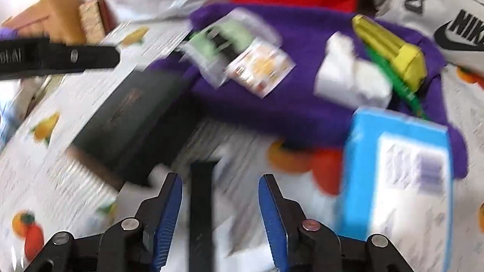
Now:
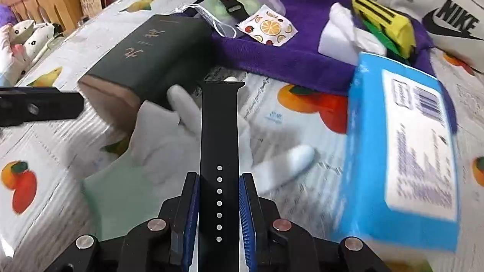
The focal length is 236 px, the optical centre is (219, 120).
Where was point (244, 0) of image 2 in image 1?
[233, 34]
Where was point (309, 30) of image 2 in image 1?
[308, 62]
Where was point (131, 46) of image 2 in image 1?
[111, 112]
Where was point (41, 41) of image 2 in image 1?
hidden
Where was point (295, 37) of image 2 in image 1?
[291, 73]
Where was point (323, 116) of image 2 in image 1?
[315, 175]
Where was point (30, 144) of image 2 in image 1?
[35, 197]
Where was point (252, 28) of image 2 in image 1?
[241, 70]
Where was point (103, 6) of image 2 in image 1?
[105, 31]
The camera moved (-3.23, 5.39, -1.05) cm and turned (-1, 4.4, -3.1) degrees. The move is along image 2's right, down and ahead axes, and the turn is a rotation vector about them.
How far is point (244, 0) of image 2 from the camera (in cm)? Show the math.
Same point in image 1: (233, 34)
Lens distortion: too large to triangulate
Estimated depth ≈ 30.5 cm
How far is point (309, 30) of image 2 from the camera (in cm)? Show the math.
Same point in image 1: (308, 62)
Lens distortion: too large to triangulate
Estimated depth ≈ 29.4 cm
